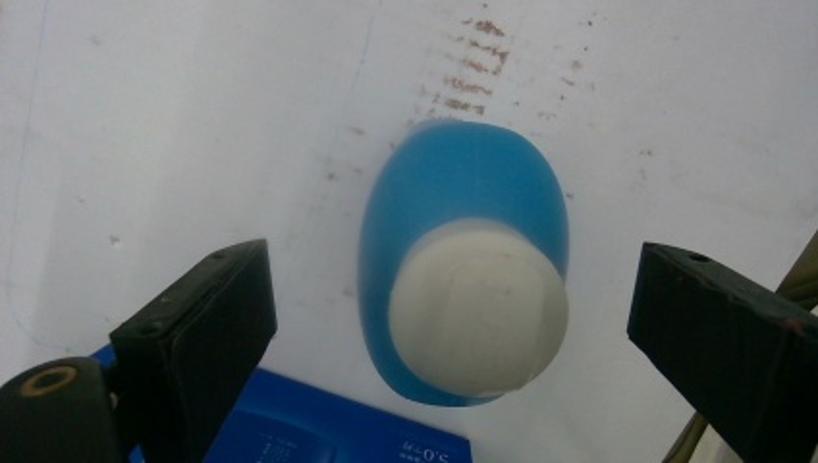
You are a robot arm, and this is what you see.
For this image, determine the depth of the blue bottle.
[A] 4.7 centimetres
[B] 11.0 centimetres
[C] 7.2 centimetres
[D] 16.6 centimetres

[C] 7.2 centimetres

How wide is the white cap, so I know how far to open the claw?
[A] 3.1 centimetres
[B] 1.5 centimetres

[A] 3.1 centimetres

how far away is the white cap from the camera in this shot
[A] 6.7 centimetres
[B] 1.6 centimetres
[C] 4.2 centimetres
[D] 2.6 centimetres

[A] 6.7 centimetres

